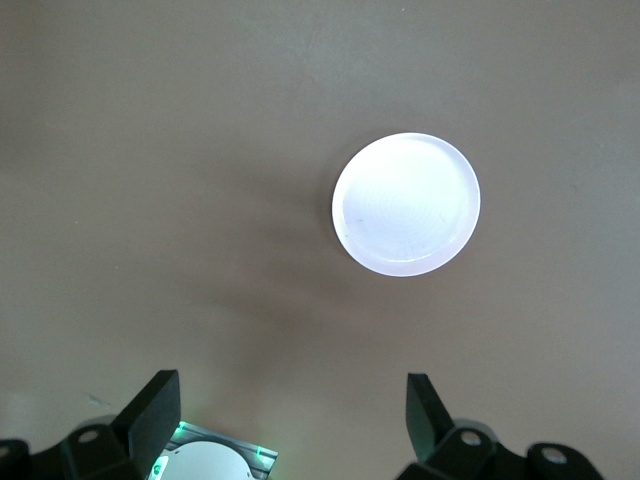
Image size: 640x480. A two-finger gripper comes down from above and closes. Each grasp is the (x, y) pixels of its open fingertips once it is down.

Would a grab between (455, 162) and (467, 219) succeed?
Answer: No

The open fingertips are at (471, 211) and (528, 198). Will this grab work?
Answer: No

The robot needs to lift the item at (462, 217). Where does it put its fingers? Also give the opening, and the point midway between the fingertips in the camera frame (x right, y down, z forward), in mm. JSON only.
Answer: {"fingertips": [[432, 186], [474, 156]], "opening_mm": 61, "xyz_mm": [164, -88, 485]}

